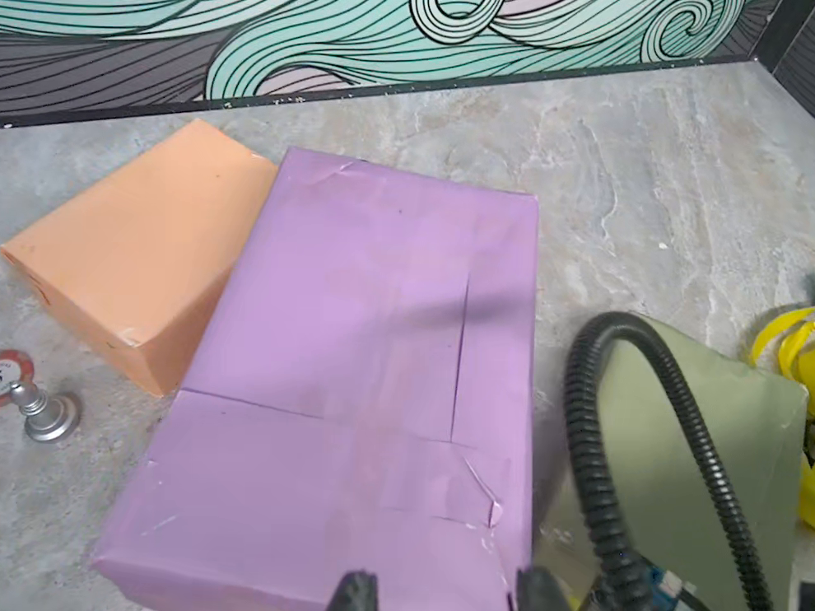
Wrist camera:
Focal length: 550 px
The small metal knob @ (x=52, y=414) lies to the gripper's left.
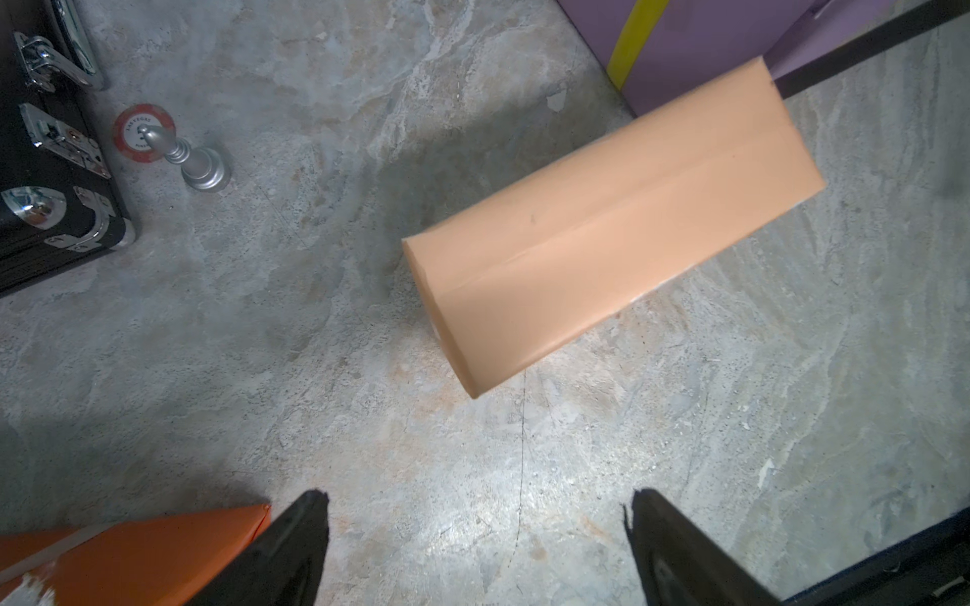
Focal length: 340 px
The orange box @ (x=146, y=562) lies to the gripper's left.
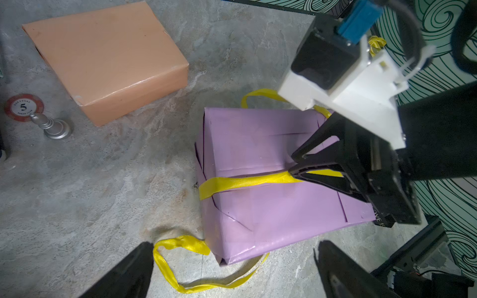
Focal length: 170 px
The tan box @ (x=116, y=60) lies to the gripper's left.
